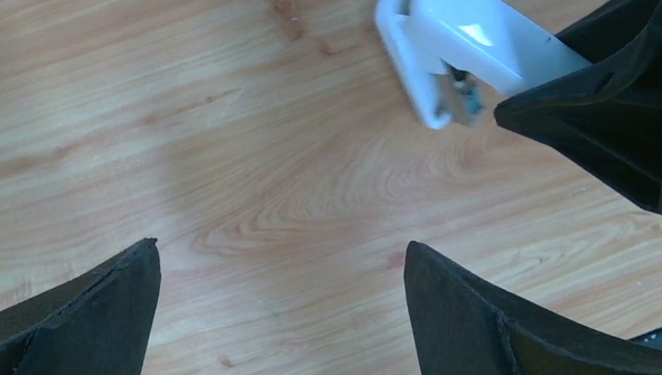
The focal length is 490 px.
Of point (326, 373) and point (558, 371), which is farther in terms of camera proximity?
point (326, 373)

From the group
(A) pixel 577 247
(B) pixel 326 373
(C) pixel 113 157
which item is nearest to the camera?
(C) pixel 113 157

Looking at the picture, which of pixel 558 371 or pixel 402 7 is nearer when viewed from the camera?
pixel 558 371

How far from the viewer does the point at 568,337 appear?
82 millimetres

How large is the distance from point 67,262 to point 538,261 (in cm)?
30.8

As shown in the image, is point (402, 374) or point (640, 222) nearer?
point (402, 374)

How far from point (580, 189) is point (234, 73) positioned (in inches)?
9.59

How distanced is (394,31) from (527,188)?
159 mm

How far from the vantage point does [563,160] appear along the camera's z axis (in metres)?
0.338

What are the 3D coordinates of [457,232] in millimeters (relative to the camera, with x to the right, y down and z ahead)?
(83, 30, 330)

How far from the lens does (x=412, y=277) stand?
5.65 inches

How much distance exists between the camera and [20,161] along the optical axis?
269 mm

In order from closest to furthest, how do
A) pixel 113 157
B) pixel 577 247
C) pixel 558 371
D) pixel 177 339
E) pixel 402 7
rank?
1. pixel 558 371
2. pixel 402 7
3. pixel 113 157
4. pixel 177 339
5. pixel 577 247

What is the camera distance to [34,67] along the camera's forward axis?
10.44 inches

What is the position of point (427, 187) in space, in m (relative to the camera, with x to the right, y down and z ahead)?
(0.062, 0.000, 0.322)

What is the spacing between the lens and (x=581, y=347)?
7.7 cm

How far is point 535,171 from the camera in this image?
0.336 metres

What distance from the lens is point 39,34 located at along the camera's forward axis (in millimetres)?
264

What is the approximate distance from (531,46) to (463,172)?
4.76 inches

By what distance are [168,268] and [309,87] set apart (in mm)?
142

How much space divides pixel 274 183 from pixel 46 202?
0.138 metres

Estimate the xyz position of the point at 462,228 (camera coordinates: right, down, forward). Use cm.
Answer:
(8.6, 2.8, 33.0)

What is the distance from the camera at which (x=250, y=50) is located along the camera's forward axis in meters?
0.289
